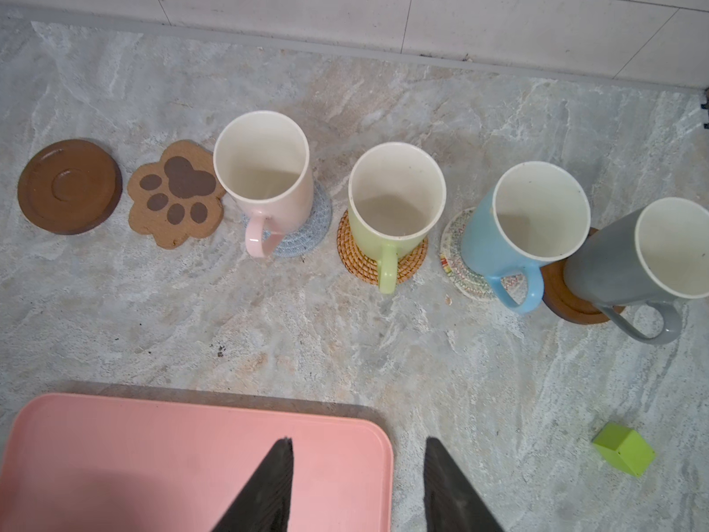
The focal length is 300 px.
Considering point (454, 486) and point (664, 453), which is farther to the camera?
point (664, 453)

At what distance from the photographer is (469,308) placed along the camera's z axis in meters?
0.345

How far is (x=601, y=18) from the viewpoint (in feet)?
1.287

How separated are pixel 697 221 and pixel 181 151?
0.539 meters

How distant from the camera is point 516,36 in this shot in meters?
0.423

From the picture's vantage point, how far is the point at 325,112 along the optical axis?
40.3 cm

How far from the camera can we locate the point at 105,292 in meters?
0.345

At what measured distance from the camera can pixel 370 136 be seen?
39.4 centimetres

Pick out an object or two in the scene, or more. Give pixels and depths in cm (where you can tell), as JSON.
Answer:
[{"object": "small green block", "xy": [622, 449], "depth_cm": 28.7}, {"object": "wooden disc coaster", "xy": [70, 186], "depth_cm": 36.5}, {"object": "pink cup", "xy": [263, 175]}, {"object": "grey cup", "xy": [650, 257]}, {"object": "green cup", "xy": [394, 203]}, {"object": "light blue cup", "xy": [526, 221]}]

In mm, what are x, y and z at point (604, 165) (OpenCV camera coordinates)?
(322, -120, 392)

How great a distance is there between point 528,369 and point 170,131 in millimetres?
518

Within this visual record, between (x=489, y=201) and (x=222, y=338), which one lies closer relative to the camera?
(x=489, y=201)

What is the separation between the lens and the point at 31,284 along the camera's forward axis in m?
0.344

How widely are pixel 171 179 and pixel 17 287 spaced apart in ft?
0.679

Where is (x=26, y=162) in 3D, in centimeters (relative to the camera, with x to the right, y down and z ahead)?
(-41.2, -12.2, 38.1)

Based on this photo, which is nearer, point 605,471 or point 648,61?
point 605,471

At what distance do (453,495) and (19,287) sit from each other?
49.7 centimetres

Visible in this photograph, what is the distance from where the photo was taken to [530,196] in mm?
291
